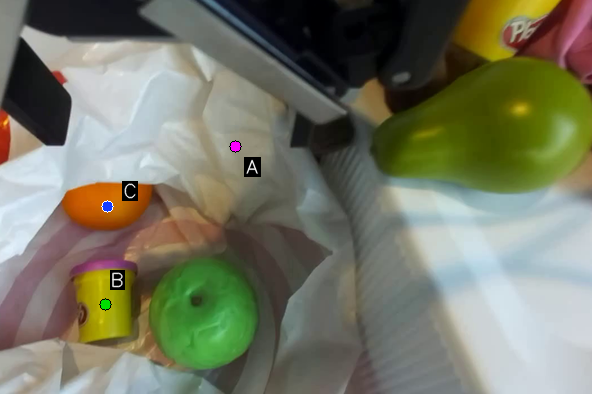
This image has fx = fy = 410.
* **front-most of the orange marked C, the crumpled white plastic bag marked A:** the crumpled white plastic bag
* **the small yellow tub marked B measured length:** 2.3 inches
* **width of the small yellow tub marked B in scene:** 1.5 inches
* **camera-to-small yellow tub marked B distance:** 12.2 inches
